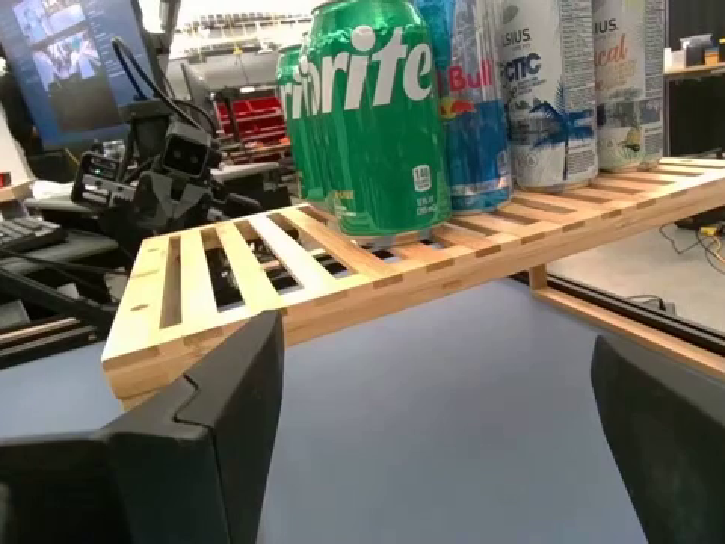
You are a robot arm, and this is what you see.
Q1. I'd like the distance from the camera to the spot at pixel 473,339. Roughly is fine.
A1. Roughly 48cm.

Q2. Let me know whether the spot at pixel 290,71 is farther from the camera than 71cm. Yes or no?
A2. No.

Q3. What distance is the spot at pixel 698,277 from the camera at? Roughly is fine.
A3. Roughly 225cm.

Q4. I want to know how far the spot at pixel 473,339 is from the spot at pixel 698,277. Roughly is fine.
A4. Roughly 235cm.

